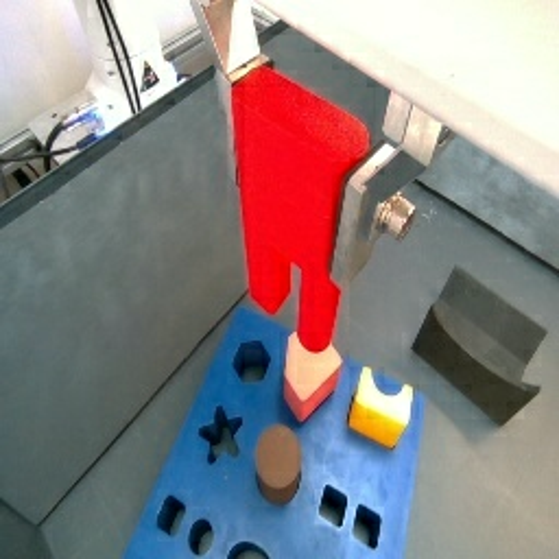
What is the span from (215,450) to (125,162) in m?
0.27

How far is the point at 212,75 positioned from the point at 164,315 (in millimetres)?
251

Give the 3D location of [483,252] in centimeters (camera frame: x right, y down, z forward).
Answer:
(32.5, -3.4, 52.3)

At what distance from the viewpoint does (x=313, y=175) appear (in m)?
0.12

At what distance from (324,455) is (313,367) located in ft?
0.23

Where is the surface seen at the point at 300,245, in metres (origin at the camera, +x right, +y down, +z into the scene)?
(0.012, -0.012, 0.145)

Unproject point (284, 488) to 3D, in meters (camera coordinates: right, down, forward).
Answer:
(0.010, 0.130, 0.285)

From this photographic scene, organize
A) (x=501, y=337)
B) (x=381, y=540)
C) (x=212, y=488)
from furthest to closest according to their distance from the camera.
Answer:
(x=501, y=337)
(x=212, y=488)
(x=381, y=540)

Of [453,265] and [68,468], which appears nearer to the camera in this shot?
[68,468]

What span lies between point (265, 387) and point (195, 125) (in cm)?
26.8

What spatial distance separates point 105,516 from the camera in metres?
0.36

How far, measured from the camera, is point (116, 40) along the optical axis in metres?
0.49

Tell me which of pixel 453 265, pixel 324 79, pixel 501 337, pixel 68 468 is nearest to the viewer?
pixel 68 468

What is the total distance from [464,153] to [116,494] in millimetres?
612

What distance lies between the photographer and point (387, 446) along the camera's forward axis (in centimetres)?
34.2

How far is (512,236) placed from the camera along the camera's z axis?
0.52 metres

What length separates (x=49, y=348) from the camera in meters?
0.36

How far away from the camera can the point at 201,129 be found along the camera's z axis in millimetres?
452

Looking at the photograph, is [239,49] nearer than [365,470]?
Yes

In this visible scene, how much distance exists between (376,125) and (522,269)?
29.4 cm

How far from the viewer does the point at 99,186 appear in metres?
0.39

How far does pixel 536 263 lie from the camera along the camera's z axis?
51.2 cm

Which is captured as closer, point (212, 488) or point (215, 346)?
point (212, 488)
